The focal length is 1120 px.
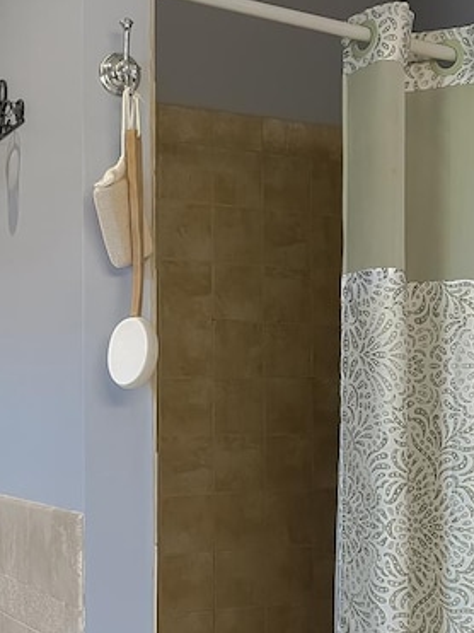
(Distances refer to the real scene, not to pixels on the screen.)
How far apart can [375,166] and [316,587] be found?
147cm

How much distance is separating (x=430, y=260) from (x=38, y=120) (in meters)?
0.82

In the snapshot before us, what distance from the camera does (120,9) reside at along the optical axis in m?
1.83

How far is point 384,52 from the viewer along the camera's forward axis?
7.21ft

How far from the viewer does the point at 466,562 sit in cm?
215

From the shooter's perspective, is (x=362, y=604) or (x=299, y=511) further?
(x=299, y=511)

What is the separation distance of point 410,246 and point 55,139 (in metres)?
0.77

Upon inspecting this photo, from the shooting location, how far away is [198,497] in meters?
3.01

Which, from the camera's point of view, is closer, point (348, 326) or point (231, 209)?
point (348, 326)

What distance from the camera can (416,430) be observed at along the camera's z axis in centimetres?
222

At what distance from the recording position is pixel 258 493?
10.2 ft

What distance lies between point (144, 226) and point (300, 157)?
1.50 m

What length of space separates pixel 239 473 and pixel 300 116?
1.03 metres

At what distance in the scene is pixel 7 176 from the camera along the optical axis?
7.04ft

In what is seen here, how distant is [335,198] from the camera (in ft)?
10.7

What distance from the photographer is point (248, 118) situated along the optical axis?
10.3 feet

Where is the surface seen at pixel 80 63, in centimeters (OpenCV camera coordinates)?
(-25, -40, 181)

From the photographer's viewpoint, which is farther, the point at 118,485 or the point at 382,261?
the point at 382,261

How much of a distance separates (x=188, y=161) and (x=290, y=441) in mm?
832

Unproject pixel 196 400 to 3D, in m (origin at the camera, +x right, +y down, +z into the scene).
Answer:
(-0.11, 0.23, 3.02)

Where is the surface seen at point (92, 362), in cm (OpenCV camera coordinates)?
(-23, 7, 176)

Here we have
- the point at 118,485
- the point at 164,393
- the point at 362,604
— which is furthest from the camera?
the point at 164,393

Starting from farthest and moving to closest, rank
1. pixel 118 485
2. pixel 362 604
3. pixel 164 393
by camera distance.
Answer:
pixel 164 393 > pixel 362 604 > pixel 118 485
